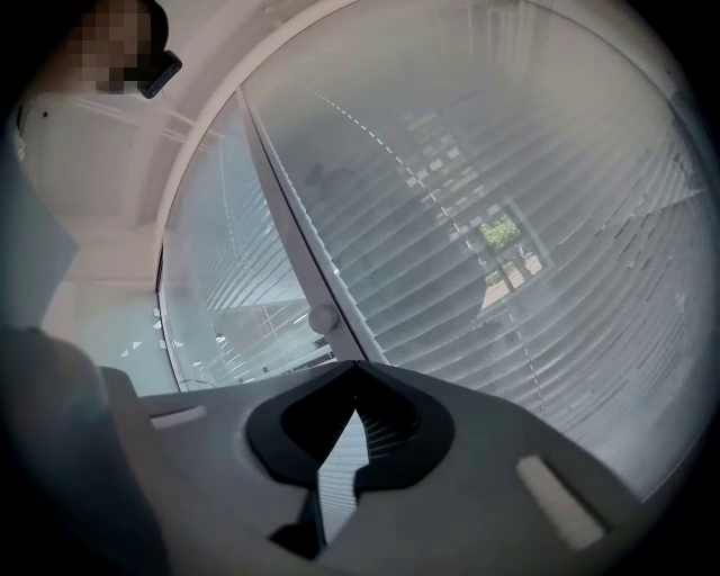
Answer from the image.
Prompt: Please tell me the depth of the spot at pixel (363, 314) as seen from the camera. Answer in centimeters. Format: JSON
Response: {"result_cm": 15.9}

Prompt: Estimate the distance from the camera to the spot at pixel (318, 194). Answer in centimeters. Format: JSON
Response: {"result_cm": 18.0}

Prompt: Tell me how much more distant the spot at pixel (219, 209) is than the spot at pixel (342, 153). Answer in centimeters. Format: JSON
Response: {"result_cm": 13.7}

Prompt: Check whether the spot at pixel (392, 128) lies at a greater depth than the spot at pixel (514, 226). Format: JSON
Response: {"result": true}

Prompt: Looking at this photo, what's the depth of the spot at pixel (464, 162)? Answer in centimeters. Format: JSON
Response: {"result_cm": 11.7}

